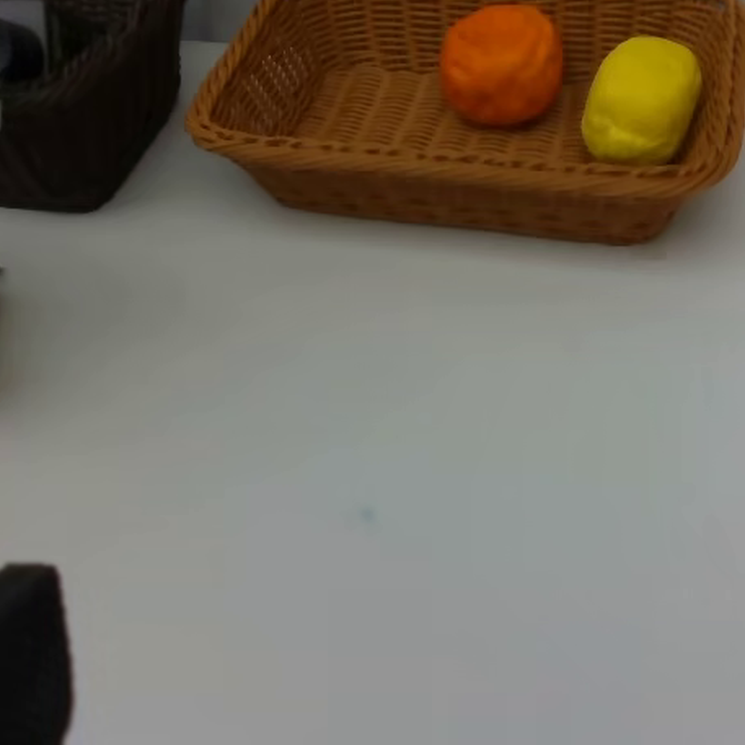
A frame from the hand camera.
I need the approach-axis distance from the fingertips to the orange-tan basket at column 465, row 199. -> 0.426m
